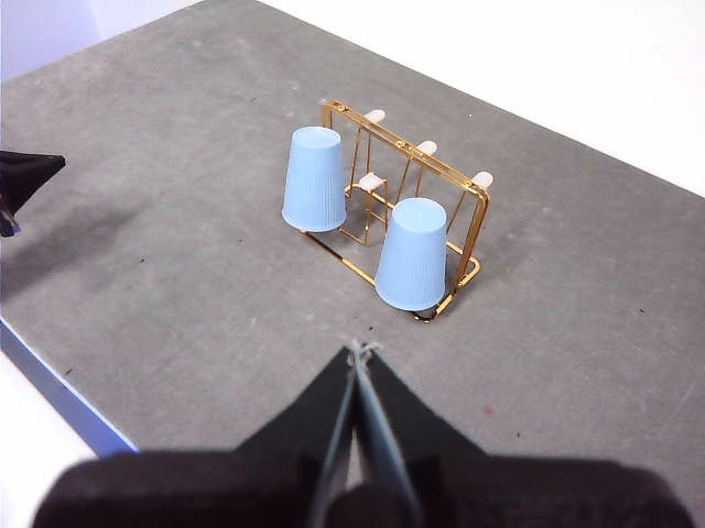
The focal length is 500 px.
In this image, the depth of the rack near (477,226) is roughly 21 inches.
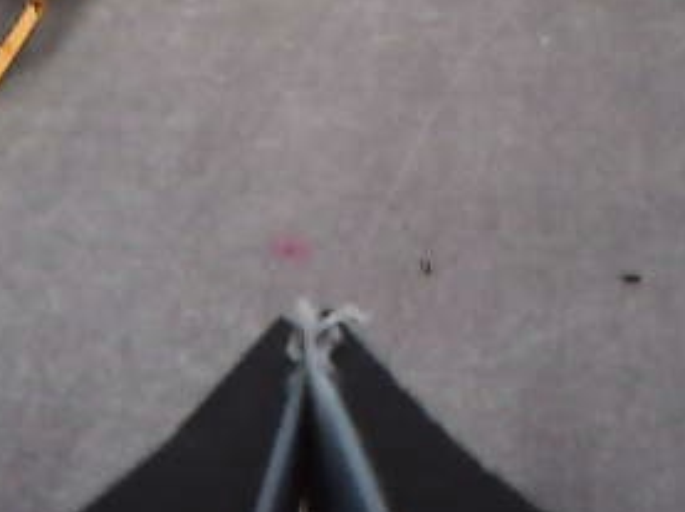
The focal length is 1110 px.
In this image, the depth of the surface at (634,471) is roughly 10 inches.
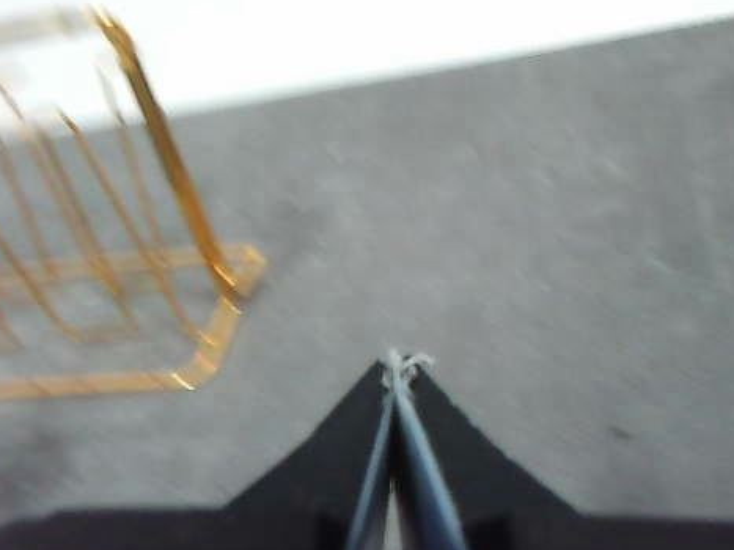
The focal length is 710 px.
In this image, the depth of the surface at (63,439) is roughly 14 inches.
